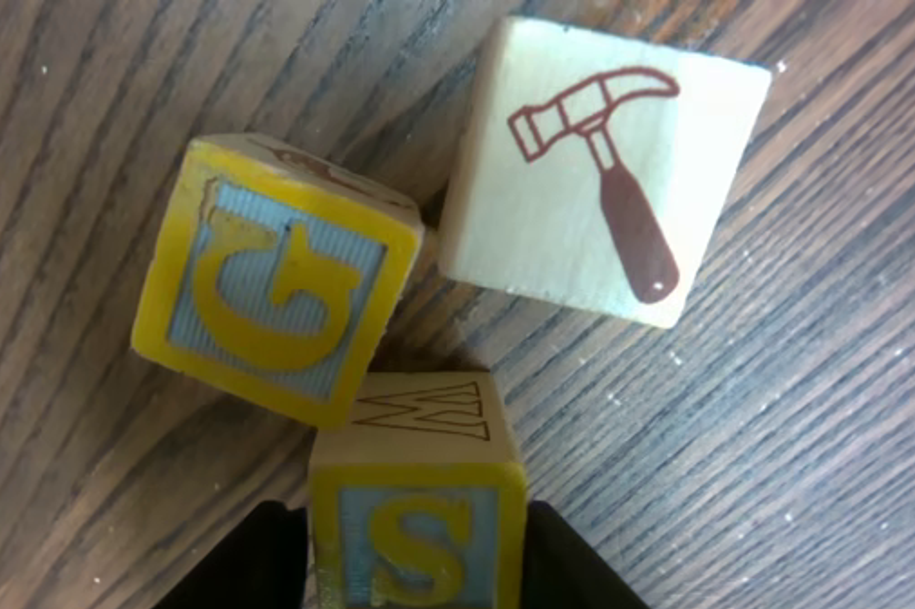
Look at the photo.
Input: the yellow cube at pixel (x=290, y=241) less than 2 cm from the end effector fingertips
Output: no
